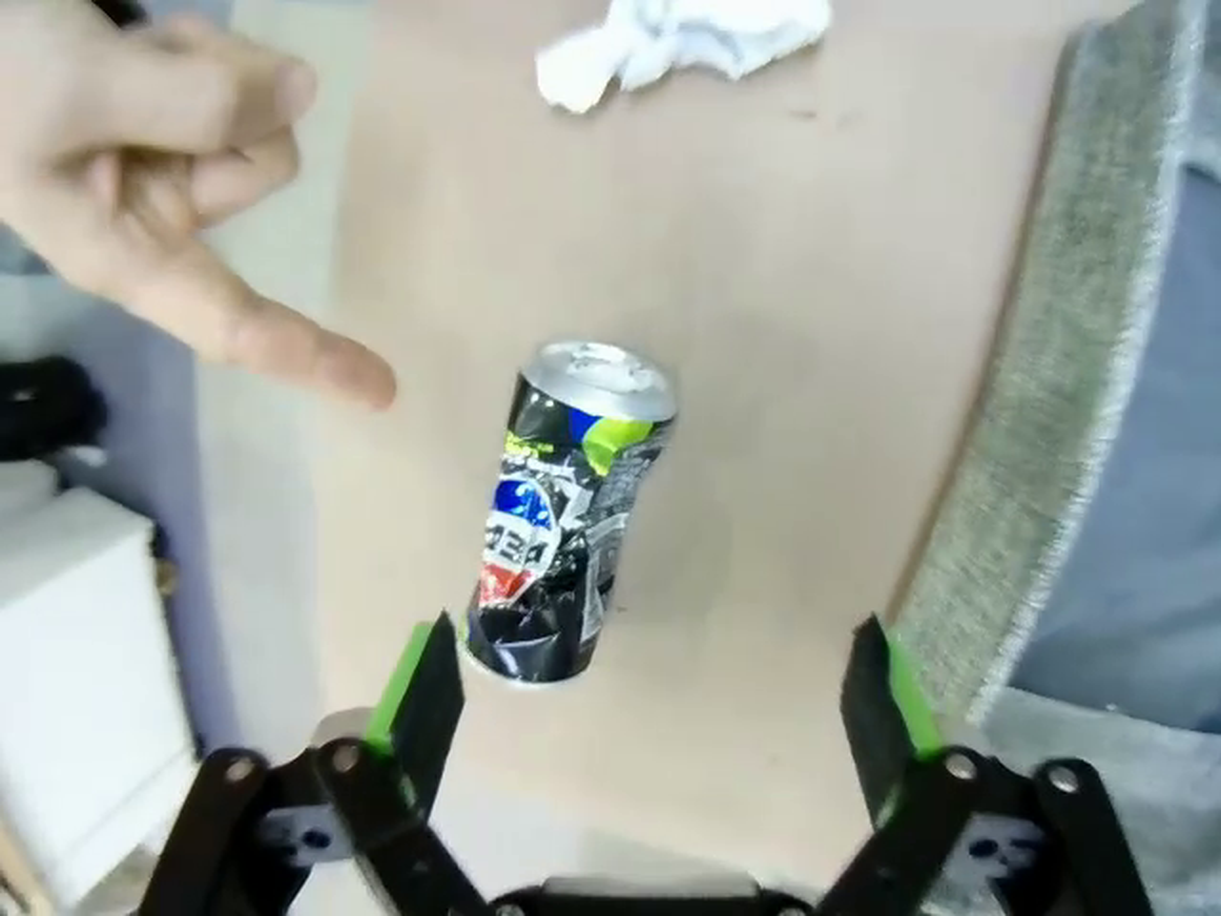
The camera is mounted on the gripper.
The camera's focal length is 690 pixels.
Q1. Need to know how long the dark printed can seen at x=575, y=518 is before moving on. Use cm. Roughly is fine. Spell it out.
A1. twelve centimetres

Q2. Could you estimate how far the dark printed can seen at x=575, y=518 is from the camera? Use cm. Roughly is fine. Spell it out.
A2. twenty-two centimetres

